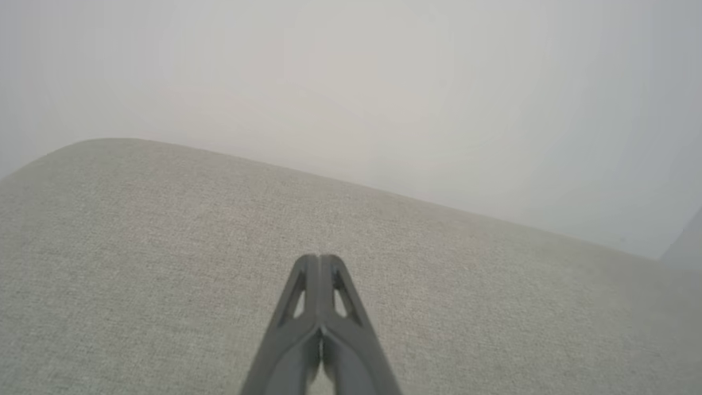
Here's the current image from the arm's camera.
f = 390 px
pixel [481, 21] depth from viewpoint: 55.9 cm
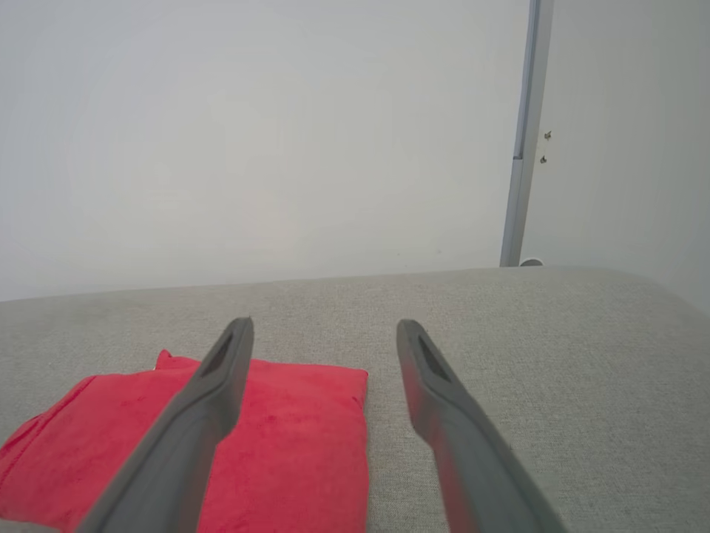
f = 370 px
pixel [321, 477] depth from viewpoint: 18.7 cm
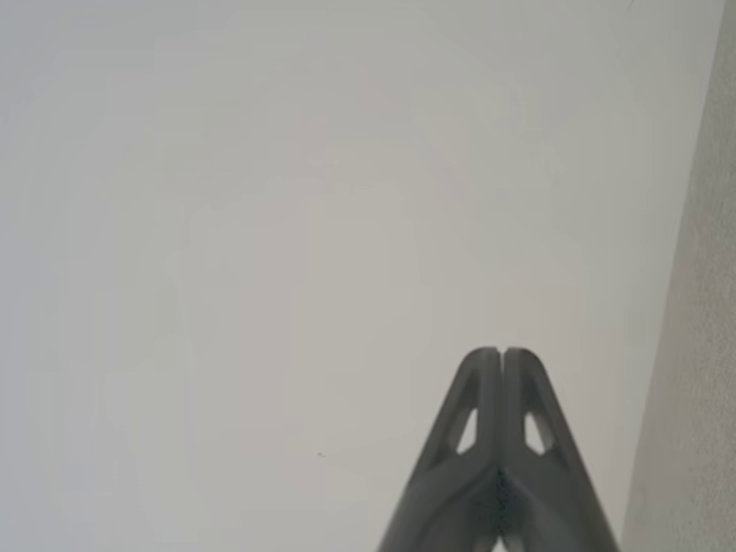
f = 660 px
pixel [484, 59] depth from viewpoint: 49.6 cm
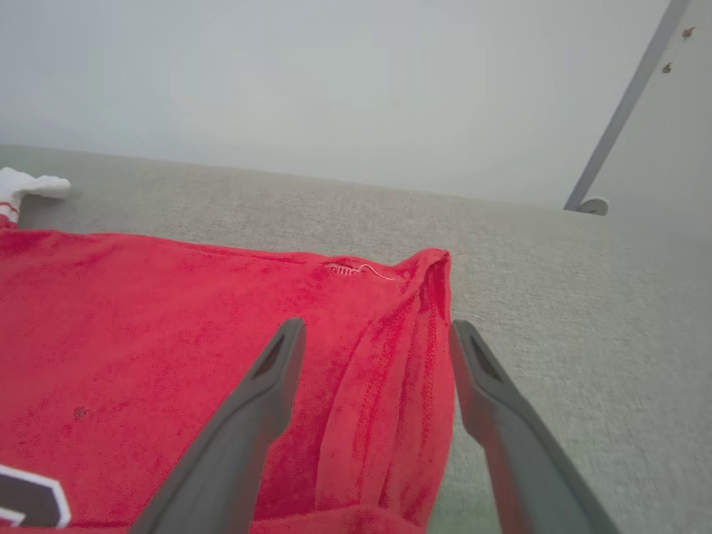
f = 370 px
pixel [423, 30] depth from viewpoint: 37.3 cm
